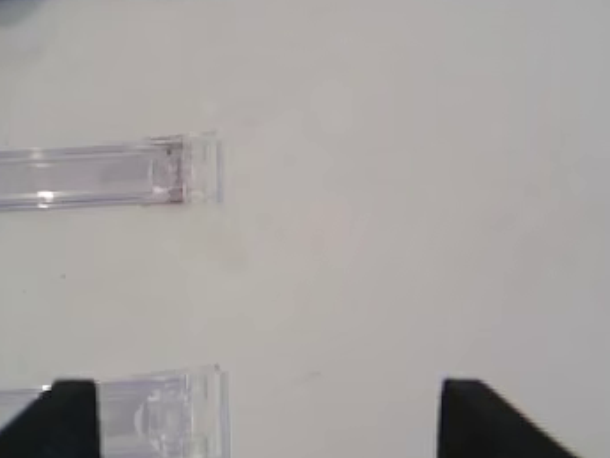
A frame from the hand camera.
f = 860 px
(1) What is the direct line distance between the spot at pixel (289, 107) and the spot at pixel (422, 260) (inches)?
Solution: 4.3 inches
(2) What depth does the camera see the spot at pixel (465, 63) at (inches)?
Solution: 18.0 inches
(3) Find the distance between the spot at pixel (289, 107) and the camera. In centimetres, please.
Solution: 43.8 centimetres
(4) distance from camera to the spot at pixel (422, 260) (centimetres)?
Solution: 38.5 centimetres
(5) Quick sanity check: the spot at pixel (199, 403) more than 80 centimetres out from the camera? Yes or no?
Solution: No
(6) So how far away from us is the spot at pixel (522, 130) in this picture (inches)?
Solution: 17.0 inches
